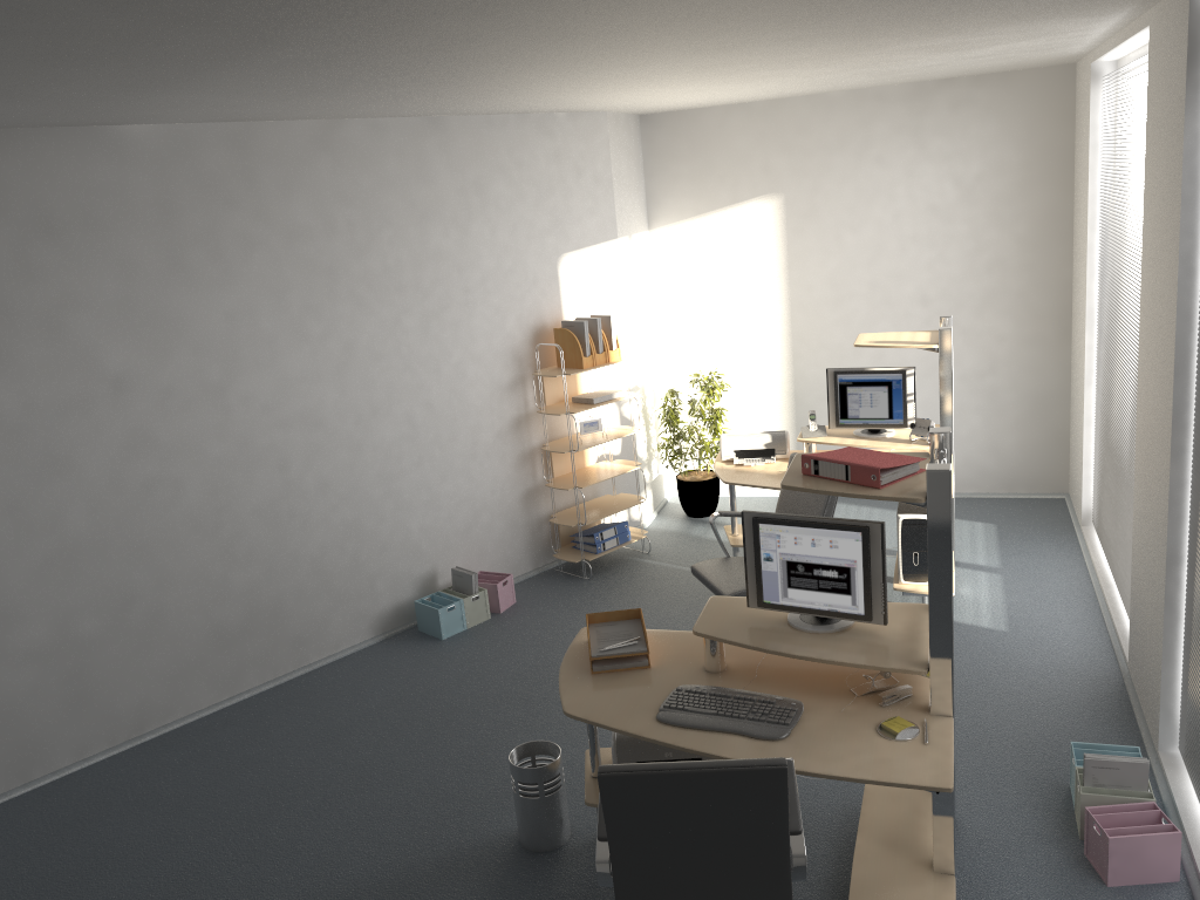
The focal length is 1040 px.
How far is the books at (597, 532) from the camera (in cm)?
710.6
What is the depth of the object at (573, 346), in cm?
676.1
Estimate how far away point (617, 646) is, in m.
3.934
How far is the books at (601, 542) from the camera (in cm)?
711.3
